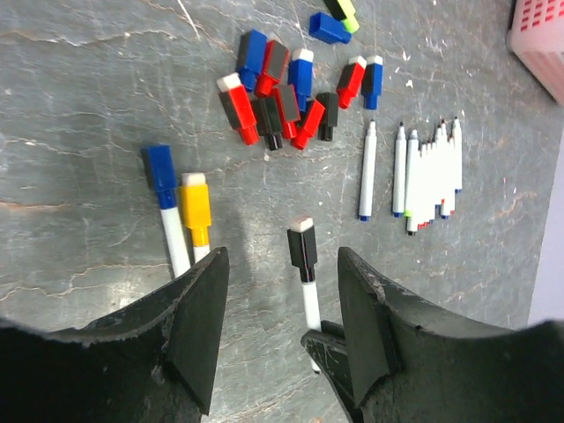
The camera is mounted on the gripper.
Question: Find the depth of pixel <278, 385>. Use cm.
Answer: approximately 25.7 cm

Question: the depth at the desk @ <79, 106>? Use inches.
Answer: approximately 6.3 in

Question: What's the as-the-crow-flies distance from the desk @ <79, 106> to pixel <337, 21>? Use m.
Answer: approximately 0.177 m

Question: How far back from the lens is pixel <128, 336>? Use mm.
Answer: approximately 61 mm

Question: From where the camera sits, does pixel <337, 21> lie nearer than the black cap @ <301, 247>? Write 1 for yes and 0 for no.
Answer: 0

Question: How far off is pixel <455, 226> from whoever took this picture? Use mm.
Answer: approximately 408 mm

